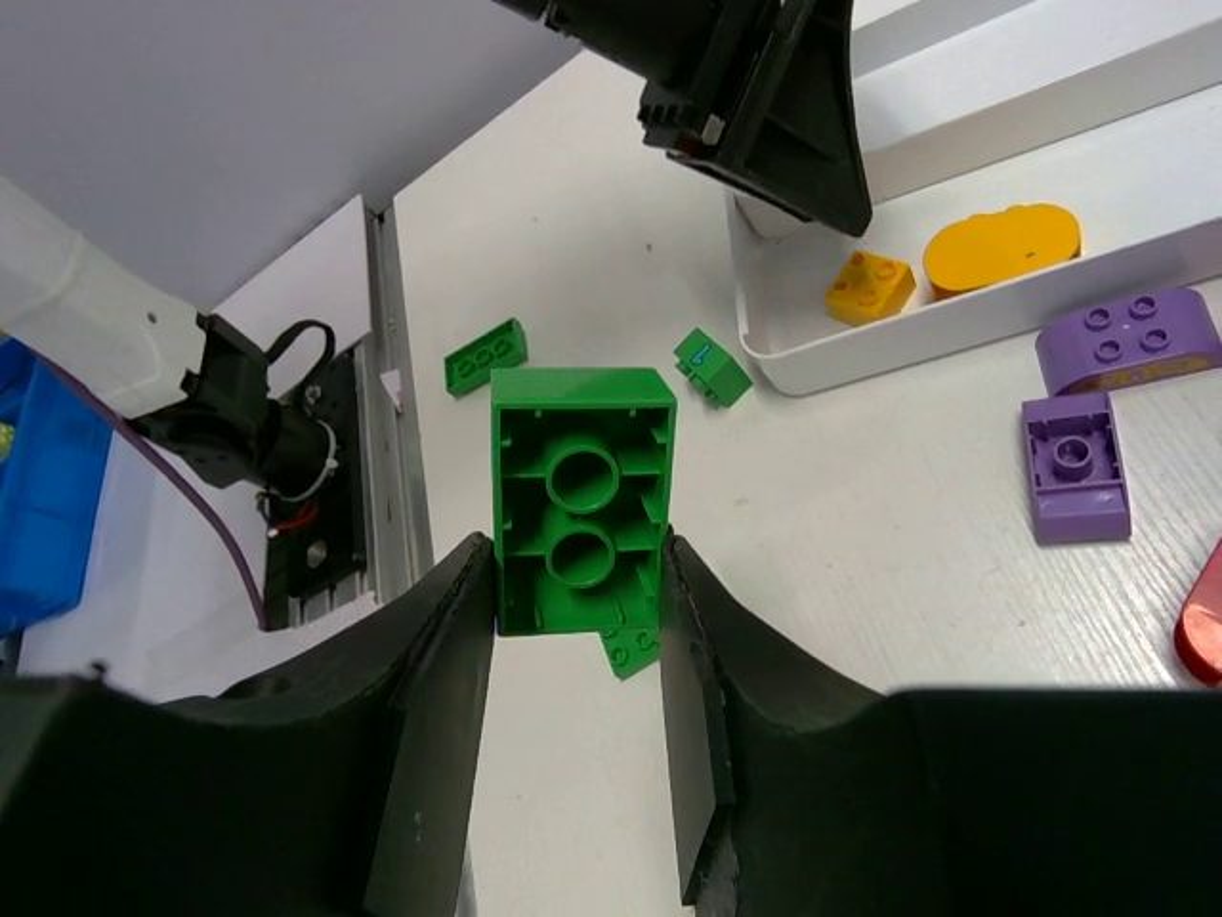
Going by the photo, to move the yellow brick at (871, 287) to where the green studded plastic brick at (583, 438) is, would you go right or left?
left
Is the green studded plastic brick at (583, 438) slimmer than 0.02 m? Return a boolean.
false
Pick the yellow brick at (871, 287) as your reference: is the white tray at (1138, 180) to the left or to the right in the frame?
right
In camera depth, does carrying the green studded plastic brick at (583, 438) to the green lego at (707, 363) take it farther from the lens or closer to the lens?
farther
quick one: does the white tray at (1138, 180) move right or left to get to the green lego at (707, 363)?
left
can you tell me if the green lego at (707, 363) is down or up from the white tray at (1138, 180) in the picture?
down
